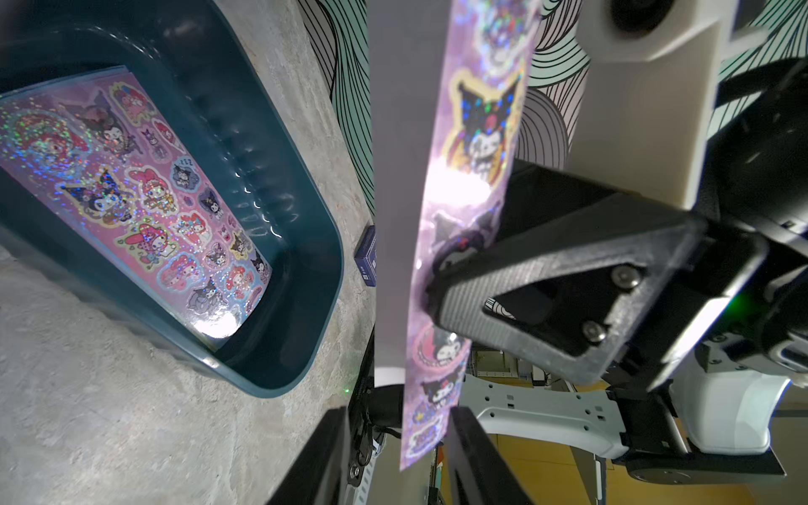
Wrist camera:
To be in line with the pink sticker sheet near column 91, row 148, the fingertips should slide 17 cm left.
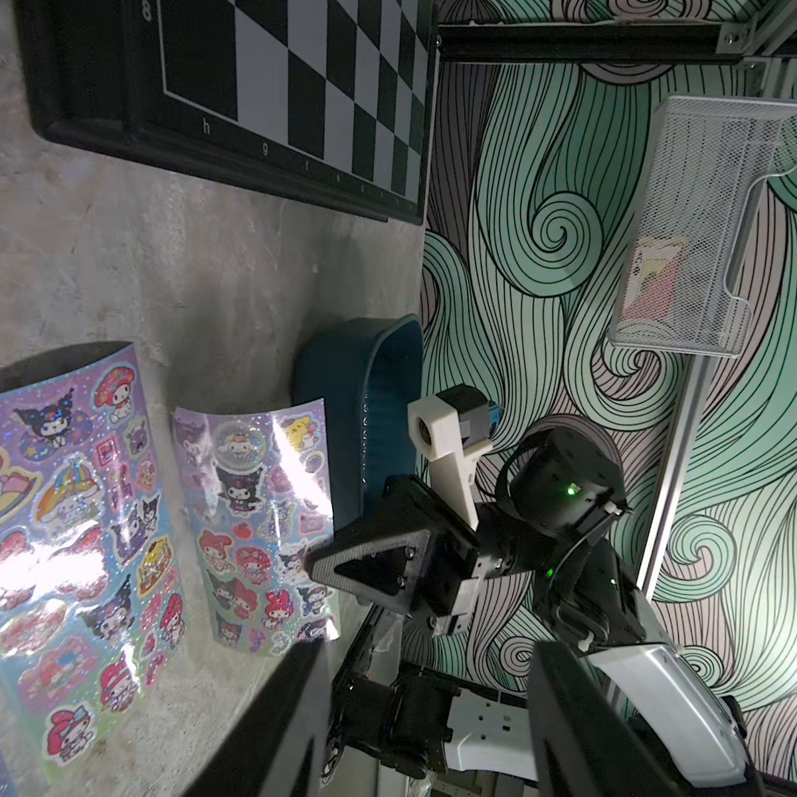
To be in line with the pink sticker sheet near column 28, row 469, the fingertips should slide 15 cm left.
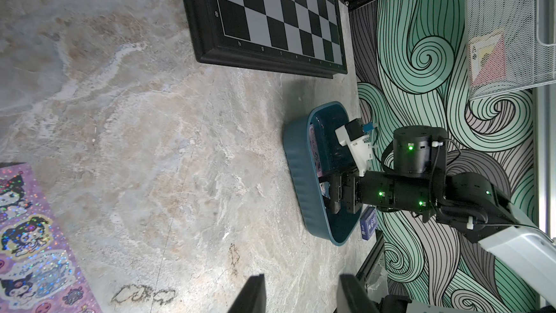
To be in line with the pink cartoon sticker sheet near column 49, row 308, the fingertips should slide 19 cm left.
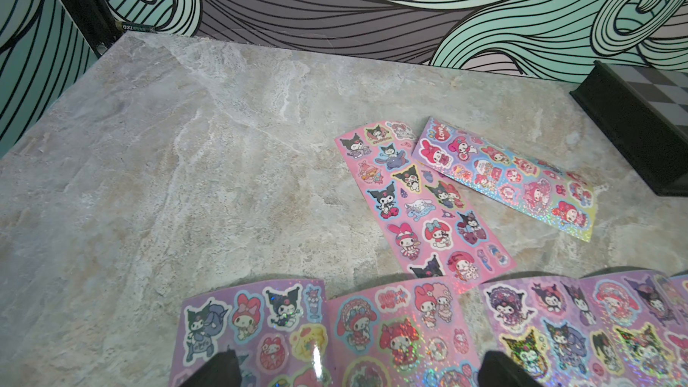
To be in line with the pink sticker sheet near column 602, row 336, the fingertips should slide 17 cm right.
